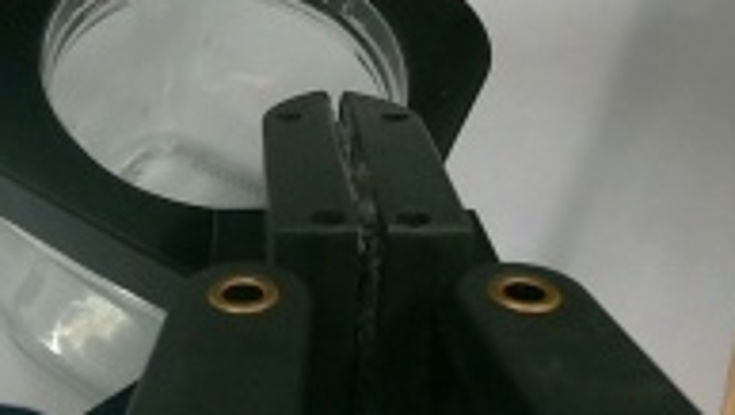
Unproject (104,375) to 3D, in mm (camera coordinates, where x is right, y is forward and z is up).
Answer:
(-54, 165, -34)

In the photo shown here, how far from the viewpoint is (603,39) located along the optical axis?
27.6 cm

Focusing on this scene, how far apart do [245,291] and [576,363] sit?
30mm

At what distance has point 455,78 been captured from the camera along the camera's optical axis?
0.136 meters

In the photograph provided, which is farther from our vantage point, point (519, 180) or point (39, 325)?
point (519, 180)

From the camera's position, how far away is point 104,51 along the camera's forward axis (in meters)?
0.149

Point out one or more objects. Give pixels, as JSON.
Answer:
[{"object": "jar", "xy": [222, 81]}]

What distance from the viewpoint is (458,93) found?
0.135 meters

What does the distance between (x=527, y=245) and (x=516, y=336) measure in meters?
0.155

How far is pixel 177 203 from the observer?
0.103m

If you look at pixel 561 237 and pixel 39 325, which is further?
pixel 561 237

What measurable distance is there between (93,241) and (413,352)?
0.049 metres

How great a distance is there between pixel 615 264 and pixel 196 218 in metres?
0.153

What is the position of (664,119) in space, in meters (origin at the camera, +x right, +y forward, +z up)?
(0.089, 0.261, 0.027)

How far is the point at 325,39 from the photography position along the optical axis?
5.98 inches

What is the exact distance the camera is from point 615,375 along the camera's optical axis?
0.220ft

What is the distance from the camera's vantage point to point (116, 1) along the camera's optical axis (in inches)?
5.55

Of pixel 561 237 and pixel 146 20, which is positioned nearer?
pixel 146 20
